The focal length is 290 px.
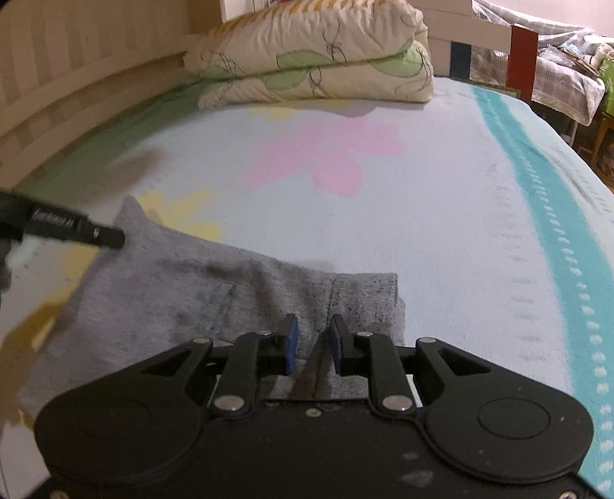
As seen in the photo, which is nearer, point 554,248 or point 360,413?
point 360,413

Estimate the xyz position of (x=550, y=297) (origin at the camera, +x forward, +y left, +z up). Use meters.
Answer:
(0.200, -0.219, -0.035)

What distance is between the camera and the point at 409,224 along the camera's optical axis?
282mm

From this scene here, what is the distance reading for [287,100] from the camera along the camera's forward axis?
63.2 centimetres

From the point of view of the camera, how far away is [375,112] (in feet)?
1.764

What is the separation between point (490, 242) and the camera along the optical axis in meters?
0.256

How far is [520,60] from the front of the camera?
623 mm

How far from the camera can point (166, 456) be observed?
0.038 meters

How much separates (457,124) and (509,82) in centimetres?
59.0

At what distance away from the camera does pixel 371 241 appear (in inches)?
10.52

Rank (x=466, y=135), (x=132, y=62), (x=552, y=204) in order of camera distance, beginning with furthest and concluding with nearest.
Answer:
1. (x=132, y=62)
2. (x=466, y=135)
3. (x=552, y=204)

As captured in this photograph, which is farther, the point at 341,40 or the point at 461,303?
the point at 341,40

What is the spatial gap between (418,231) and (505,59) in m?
1.017

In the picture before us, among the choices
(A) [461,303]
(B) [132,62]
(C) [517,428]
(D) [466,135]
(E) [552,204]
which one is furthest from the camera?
(B) [132,62]

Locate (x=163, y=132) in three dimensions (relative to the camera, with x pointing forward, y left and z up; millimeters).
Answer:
(599, 382, 322)

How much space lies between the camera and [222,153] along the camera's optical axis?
44.4cm

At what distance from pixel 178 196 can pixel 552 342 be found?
0.455m

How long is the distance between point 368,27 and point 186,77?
81.7cm

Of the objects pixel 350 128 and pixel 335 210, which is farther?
pixel 350 128

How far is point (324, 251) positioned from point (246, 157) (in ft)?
0.813

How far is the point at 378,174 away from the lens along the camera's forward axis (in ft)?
1.165

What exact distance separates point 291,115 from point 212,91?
31.7cm

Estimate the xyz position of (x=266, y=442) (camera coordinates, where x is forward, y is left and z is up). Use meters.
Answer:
(0.047, 0.009, -0.035)
